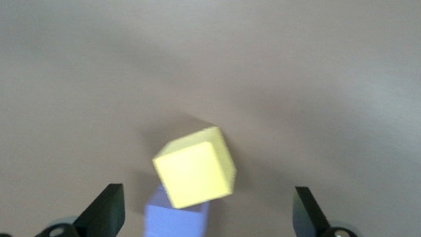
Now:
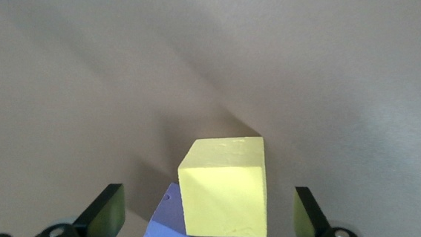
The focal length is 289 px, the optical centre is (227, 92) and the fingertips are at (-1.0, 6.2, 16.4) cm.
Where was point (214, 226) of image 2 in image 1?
[193, 195]
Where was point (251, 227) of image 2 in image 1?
[218, 189]
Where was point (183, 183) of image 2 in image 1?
[161, 169]
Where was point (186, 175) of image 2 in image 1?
[161, 162]
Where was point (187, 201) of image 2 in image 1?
[168, 182]
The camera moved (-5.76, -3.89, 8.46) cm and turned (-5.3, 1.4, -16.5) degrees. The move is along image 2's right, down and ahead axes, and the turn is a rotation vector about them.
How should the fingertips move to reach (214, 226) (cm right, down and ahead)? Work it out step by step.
Match in image 1: (193, 195)
Lens distortion: small
Corrected for the turn = (193, 195) rotated by (5.3, -1.4, 16.5) degrees = (163, 152)
Disparity in y = 152 - 226 = -74 px
Pixels from centre = 152 - 92 = 60 px
Depth = (focal length * move down - pixels from centre * move ahead) / disparity = (289 * (-3.89) - 60 * 8.46) / (-74) = (-1124.21 - 507.6) / (-74) = -1631.81 / (-74) = 22.1 cm
Right of the camera = (x - centre x) * depth / focal length = (214 - 227) * 22.1 / 289 = -1.0 cm
Down from the camera = (y - centre y) * depth / focal length = (226 - 92) * 22.1 / 289 = 10.2 cm
From the fingertips = (right, down, depth) - fingertips = (-1.0, 10.2, 22.1) - (-1.0, 6.2, 16.4) = (0.0, 4.0, 5.7) cm
Would the fingertips close on that exact spot? no
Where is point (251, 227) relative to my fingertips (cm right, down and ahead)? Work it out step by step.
Match in image 1: (218, 189)
Lens distortion: small
Corrected for the turn = (218, 189) rotated by (5.3, -1.4, 16.5) degrees = (189, 153)
Disparity in y = 153 - 227 = -74 px
Pixels from centre = 153 - 92 = 61 px
Depth = (focal length * move down - pixels from centre * move ahead) / disparity = (289 * (-3.89) - 61 * 8.46) / (-74) = (-1124.21 - 516.06) / (-74) = -1640.27 / (-74) = 22.2 cm
Right of the camera = (x - centre x) * depth / focal length = (251 - 227) * 22.2 / 289 = 1.8 cm
Down from the camera = (y - centre y) * depth / focal length = (227 - 92) * 22.2 / 289 = 10.4 cm
From the fingertips = (right, down, depth) - fingertips = (1.8, 10.4, 22.2) - (-1.0, 6.2, 16.4) = (2.8, 4.2, 5.8) cm
Would the fingertips close on that exact spot? no
